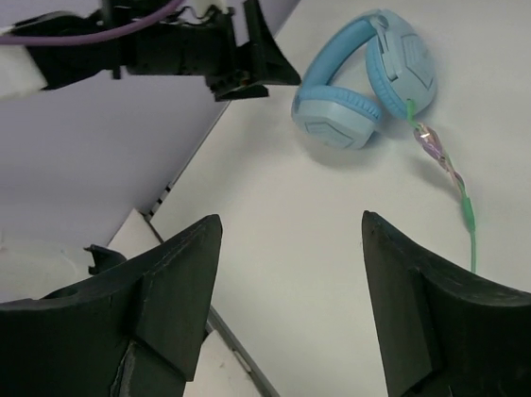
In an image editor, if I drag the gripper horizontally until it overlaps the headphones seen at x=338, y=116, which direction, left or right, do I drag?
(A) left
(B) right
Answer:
(B) right
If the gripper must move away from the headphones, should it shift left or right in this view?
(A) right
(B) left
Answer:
(B) left
